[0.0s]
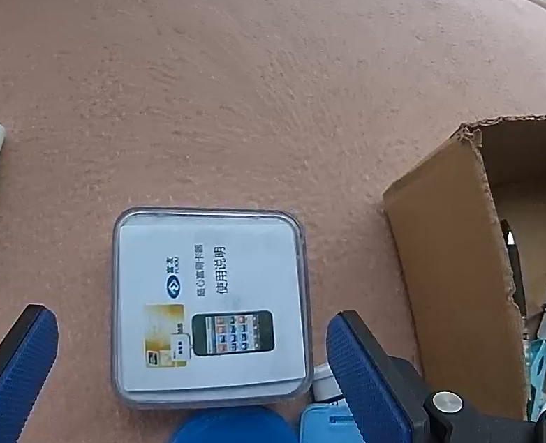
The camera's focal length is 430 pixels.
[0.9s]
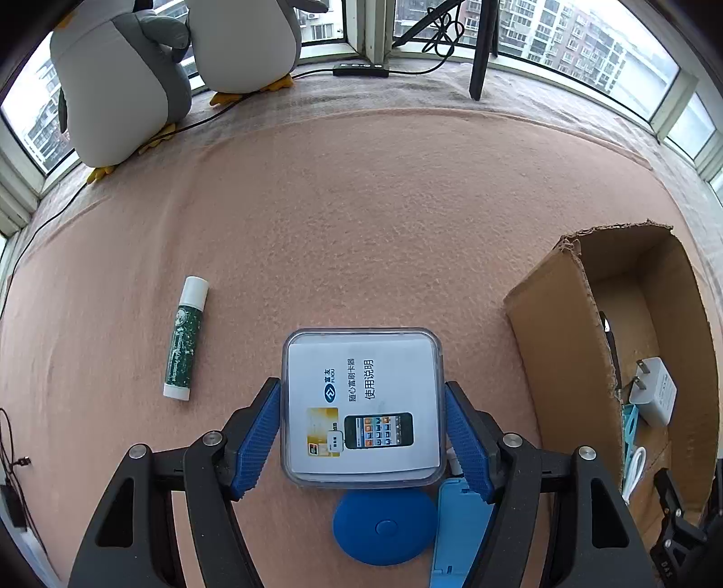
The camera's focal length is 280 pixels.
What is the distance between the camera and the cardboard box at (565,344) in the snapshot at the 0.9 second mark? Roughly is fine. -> 0.10 m.
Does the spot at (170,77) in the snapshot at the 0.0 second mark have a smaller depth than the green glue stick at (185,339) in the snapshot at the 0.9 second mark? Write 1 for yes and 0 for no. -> 0
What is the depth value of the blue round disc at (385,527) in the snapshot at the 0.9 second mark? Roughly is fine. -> 0.10 m.
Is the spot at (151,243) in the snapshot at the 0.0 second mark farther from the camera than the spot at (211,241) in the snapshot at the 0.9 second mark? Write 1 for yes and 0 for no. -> 0
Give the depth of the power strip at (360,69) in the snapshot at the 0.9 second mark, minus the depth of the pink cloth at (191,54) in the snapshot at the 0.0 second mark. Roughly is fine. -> 0.05 m.
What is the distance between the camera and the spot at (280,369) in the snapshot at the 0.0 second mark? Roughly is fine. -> 0.14 m.
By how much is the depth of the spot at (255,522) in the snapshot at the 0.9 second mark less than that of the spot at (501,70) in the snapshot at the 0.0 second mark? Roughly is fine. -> 0.18 m.
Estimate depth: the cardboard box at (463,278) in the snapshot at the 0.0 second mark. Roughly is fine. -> 0.15 m.
